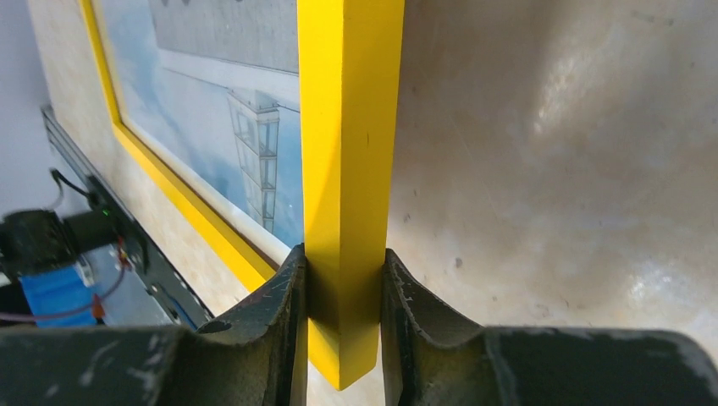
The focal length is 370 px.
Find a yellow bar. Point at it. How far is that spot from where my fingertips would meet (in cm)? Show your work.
Where the fingertips would meet: pixel (349, 256), depth ≈ 14.9 cm
Yellow bar: pixel (350, 29), depth ≈ 9.4 cm
Ahead = object depth − fingertip depth = 9.4 − 14.9 = -5.5 cm
Right of the fingertips ≈ 0.2 cm
Down from the fingertips ≈ -6.6 cm
Distance = √(ahead² + right² + down²) = √((-5.5)² + 0.2² + (-6.6)²) = 8.6 cm
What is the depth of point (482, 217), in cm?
18.1
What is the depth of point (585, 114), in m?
0.139
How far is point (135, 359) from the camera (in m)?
0.032
